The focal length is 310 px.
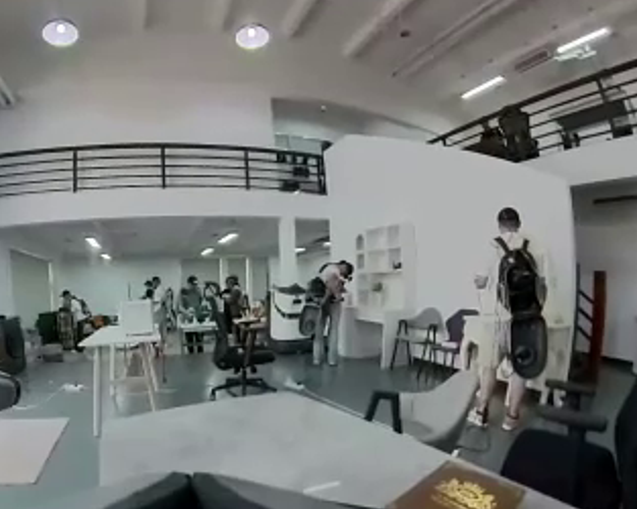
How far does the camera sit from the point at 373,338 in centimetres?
474.8

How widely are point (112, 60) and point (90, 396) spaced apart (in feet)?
19.348

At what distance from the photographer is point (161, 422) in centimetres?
65.3

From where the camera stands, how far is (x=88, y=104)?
428.3cm

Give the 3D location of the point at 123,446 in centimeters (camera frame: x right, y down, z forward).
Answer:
(-40.9, 43.0, 49.4)

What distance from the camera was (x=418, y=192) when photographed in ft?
14.700

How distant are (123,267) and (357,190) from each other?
503.7cm

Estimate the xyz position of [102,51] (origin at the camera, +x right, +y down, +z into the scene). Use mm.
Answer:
(-3539, -4109, 4471)

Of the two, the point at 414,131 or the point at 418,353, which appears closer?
the point at 418,353

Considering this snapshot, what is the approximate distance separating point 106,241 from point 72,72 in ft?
11.408

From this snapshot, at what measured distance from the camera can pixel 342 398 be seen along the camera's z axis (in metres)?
2.956

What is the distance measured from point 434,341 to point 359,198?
8.513ft

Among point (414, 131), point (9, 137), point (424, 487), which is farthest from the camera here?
point (414, 131)

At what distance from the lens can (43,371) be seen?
2.916 meters

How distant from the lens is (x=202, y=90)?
5402mm

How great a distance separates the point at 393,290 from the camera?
15.042 feet

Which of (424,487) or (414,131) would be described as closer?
(424,487)

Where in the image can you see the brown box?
[458,505]
